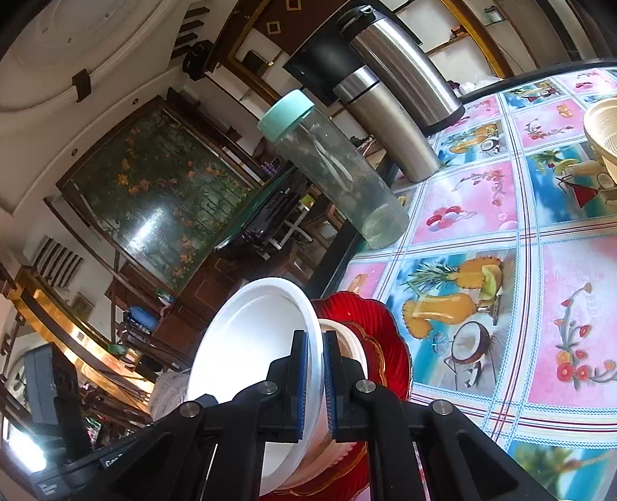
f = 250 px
Operator: Between the spot at column 144, row 200 and the spot at column 249, row 181, how much farther out is the latter (m)?
Robot: 0.85 metres.
Operator: Pick the farther one: the spot at column 290, row 234 or the spot at column 248, row 412.
Robot: The spot at column 290, row 234.
Operator: Give me the depth of the spot at column 345, row 406. [m]
Robot: 0.07 metres.
